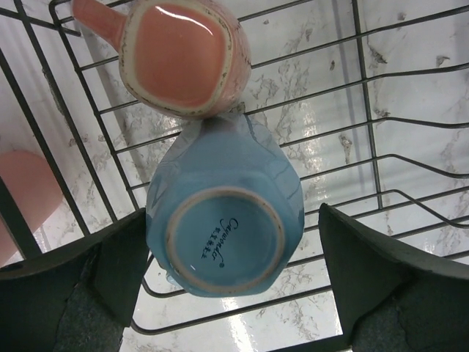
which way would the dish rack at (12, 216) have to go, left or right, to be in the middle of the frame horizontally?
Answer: Right
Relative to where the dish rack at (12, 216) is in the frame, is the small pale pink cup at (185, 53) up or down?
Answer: Up
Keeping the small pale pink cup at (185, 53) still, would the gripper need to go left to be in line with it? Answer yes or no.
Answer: Yes
